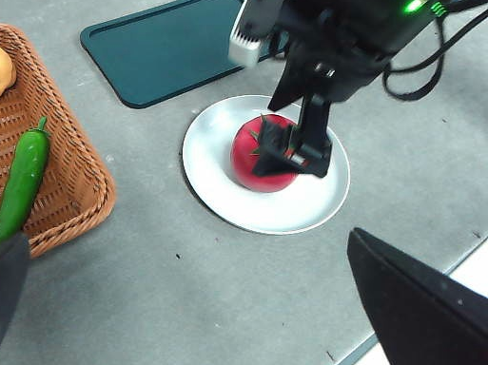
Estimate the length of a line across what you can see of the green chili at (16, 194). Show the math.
Physical span ≈ 3.0 cm
Opposite edges: (4, 189), (33, 202)
Span in the image = √((33 - 4)² + (202 - 189)²) = 32 px
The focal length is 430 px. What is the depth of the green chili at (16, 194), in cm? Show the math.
Depth = focal length × physical span / span in the image = 430 × 3.0 / 32 = 40.3 cm
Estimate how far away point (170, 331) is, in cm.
38.0
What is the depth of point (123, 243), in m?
0.425
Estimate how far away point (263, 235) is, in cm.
44.3
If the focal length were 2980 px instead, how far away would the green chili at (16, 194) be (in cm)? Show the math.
Depth = focal length × physical span / span in the image = 2980 × 3.0 / 32 = 279.4 cm
